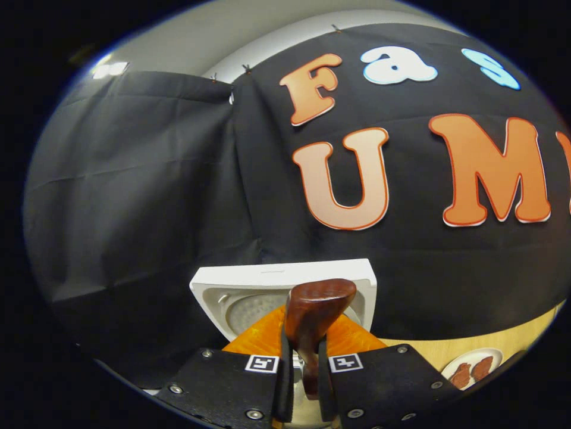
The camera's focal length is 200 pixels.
* **pixel [336, 229] observed depth:** 59.6 cm
* **depth at pixel [338, 93]:** 48.7 cm
* **pixel [411, 267] z-depth:** 42.2 cm
* **pixel [290, 260] distance to camera:** 80.4 cm
* **pixel [240, 187] camera depth:** 84.8 cm
